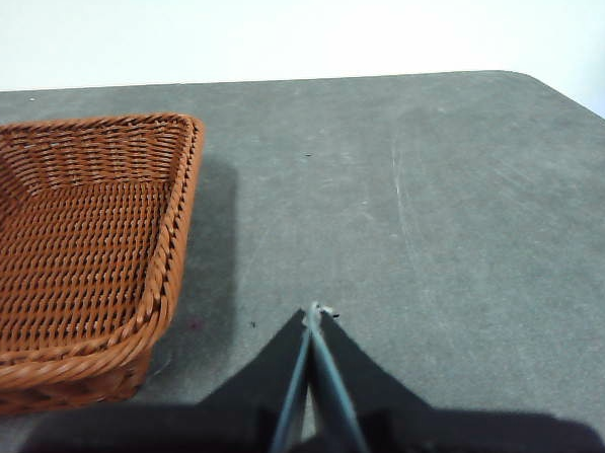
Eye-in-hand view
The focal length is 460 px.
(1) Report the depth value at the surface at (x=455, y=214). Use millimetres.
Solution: Approximately 393 mm.
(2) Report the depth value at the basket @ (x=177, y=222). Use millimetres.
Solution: Approximately 266 mm.
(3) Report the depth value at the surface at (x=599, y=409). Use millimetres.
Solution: Approximately 236 mm.
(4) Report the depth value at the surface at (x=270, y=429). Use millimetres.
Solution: Approximately 68 mm.
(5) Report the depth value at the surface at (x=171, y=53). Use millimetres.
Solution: Approximately 682 mm.
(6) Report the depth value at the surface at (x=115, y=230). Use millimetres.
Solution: Approximately 364 mm.
